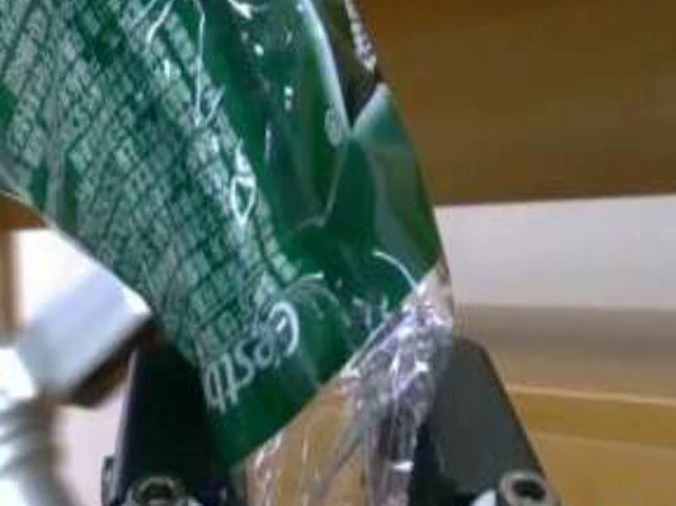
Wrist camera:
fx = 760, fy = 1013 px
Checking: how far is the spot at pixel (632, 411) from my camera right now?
About 36.6 centimetres
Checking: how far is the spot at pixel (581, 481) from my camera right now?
About 37.4 centimetres
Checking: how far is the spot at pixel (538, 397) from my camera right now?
About 38.2 centimetres
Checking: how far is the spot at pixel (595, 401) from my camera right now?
About 37.3 centimetres
